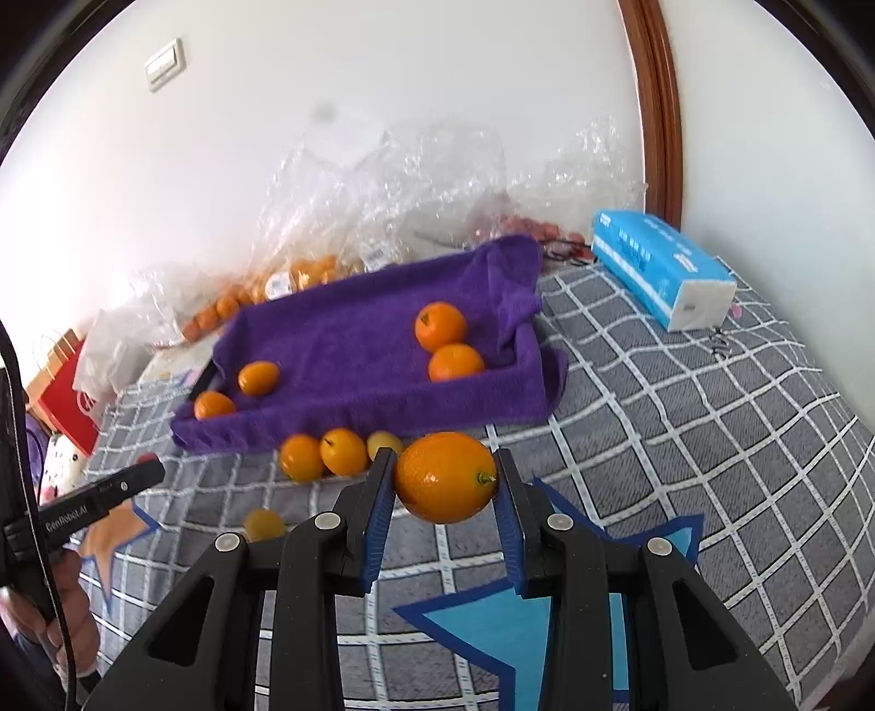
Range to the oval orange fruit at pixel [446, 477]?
9.7 cm
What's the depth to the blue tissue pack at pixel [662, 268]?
23.1 cm
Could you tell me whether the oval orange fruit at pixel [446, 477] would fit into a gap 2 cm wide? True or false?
false
